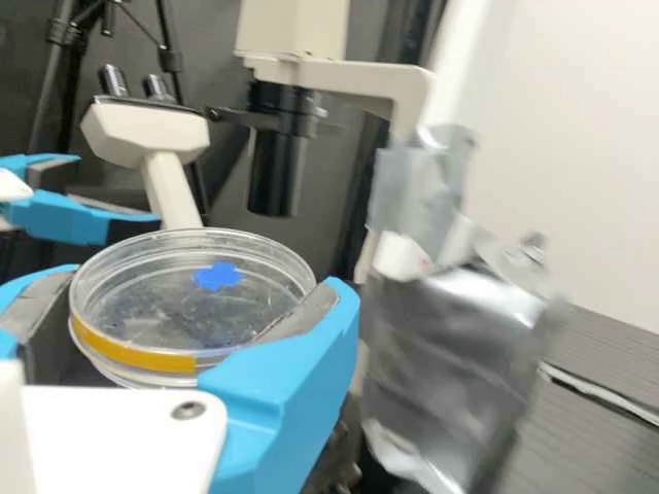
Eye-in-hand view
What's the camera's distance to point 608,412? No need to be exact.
Approx. 39 centimetres.
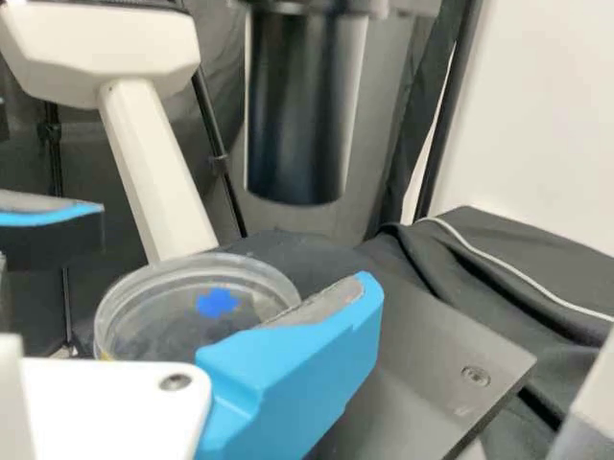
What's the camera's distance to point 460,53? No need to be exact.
Approx. 81 centimetres.
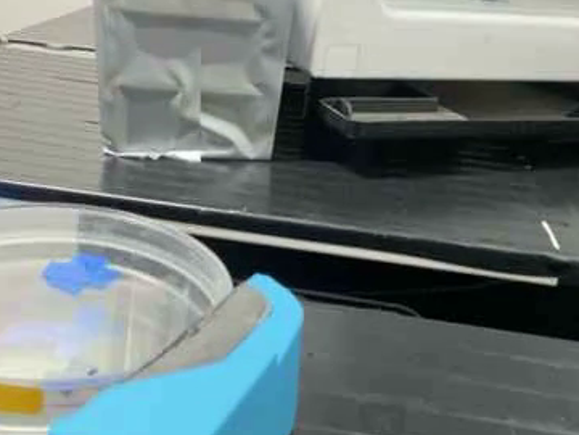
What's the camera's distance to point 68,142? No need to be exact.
Approx. 37 centimetres.
